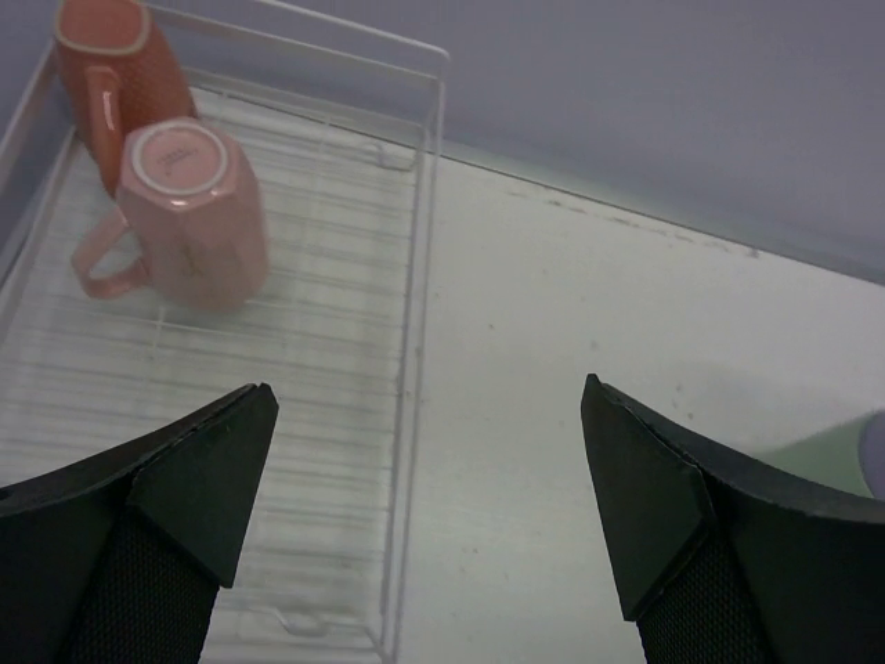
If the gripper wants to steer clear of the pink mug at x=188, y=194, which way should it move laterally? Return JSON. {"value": "right"}
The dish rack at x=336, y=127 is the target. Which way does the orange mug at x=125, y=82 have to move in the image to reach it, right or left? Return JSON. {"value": "right"}
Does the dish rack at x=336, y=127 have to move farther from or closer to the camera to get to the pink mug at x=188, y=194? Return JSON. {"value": "closer"}
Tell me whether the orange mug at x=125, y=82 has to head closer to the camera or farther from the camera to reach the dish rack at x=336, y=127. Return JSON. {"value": "farther"}
